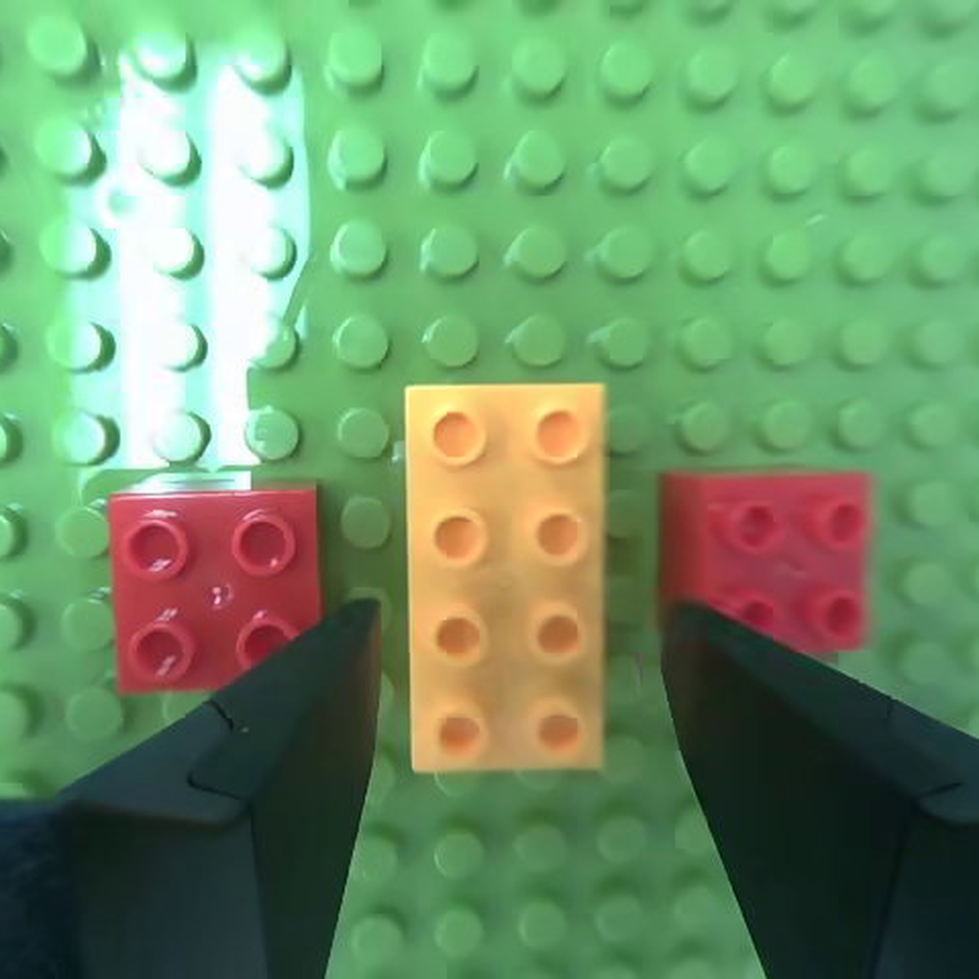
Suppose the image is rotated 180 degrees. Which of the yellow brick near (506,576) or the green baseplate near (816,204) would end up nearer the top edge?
The yellow brick.

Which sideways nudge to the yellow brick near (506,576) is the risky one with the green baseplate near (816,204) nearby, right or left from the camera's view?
Right.

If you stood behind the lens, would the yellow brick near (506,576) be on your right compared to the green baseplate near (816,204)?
No.

